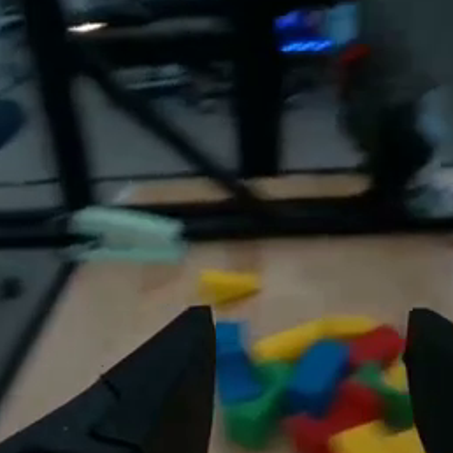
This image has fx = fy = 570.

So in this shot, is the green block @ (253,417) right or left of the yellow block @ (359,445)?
Left
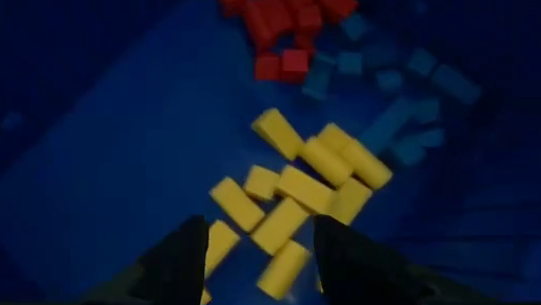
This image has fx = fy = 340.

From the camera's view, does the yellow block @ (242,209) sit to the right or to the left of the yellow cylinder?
Left
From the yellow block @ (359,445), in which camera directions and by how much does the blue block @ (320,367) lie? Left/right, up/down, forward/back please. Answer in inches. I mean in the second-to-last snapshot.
Left 0.6 in, up 1.3 in, forward 2.6 in
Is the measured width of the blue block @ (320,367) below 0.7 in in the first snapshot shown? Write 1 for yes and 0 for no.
0
